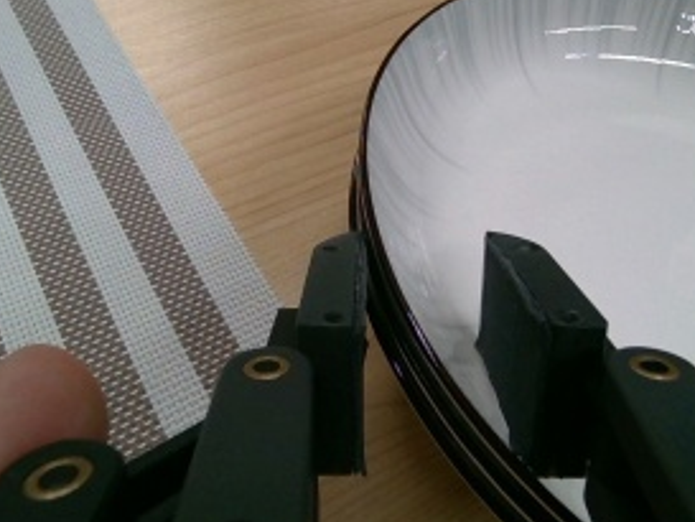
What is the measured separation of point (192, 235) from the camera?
0.493ft

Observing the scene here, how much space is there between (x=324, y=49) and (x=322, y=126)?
0.04 metres

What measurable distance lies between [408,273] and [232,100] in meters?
0.11

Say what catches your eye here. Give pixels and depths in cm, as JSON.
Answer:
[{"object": "white plate", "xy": [663, 199], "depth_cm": 15.8}, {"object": "desk", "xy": [271, 59], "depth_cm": 19.8}]

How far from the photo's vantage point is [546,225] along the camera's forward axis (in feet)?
0.47

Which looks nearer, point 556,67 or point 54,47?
point 556,67

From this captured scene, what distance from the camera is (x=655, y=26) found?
16.6cm

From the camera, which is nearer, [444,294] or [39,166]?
[444,294]

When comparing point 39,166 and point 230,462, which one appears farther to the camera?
point 39,166

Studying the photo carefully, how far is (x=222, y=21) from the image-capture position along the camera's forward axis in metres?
0.21

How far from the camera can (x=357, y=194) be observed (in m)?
0.10

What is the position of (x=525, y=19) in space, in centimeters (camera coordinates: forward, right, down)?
(15.6, 5.2, -7.1)

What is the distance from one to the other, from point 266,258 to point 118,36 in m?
0.11

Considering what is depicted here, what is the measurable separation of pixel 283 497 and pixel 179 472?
0.074 feet

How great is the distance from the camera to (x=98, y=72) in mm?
182

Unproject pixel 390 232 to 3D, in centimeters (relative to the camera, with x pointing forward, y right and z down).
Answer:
(10.7, 0.9, -0.6)

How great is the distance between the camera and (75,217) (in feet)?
0.49

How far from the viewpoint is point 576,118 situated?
0.17 meters
